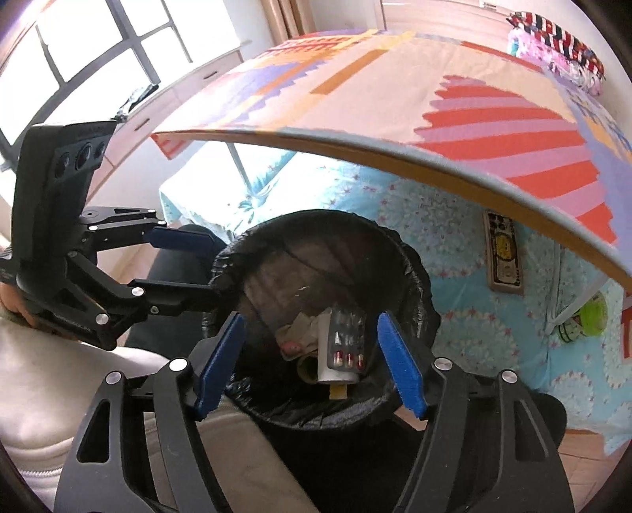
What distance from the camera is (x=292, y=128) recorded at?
17.3 centimetres

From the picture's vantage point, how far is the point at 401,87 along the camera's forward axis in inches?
7.21

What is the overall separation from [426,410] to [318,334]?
27.5cm

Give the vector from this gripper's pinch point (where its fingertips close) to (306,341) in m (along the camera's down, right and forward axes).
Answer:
(0.088, -0.014, 0.217)

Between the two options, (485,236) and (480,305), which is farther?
(485,236)

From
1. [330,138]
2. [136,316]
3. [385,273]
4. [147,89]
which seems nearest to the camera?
[136,316]

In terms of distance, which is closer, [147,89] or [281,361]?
[281,361]

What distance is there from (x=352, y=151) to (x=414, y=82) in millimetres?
139

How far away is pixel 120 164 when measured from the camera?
971 millimetres

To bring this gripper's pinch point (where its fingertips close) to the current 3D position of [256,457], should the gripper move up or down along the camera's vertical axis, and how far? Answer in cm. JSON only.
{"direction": "down", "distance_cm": 11.5}

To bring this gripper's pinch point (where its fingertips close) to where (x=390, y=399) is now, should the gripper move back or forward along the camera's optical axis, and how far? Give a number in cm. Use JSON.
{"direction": "forward", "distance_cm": 4.0}

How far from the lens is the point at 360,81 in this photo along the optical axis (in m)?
0.205

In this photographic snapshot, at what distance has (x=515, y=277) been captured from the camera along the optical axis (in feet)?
1.011

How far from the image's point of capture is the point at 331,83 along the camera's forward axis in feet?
0.707

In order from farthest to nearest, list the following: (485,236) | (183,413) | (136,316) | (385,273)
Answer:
(485,236) → (385,273) → (136,316) → (183,413)

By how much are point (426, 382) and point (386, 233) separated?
172mm

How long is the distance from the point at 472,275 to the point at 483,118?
267 millimetres

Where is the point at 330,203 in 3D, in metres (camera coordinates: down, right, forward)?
(-0.107, 0.030, 0.465)

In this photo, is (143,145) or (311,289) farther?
(143,145)

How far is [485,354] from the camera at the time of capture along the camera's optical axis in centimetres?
27.9

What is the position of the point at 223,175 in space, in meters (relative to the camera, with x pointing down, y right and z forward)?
(-0.241, -0.264, 0.640)

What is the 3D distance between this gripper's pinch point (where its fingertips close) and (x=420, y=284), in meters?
0.114

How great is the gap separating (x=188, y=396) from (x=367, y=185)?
0.464 m

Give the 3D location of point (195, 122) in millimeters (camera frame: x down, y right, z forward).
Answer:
(-176, -156, 252)

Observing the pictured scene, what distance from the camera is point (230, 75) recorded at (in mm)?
349

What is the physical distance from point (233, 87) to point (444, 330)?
49.5 cm

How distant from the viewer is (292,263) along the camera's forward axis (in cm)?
30.8
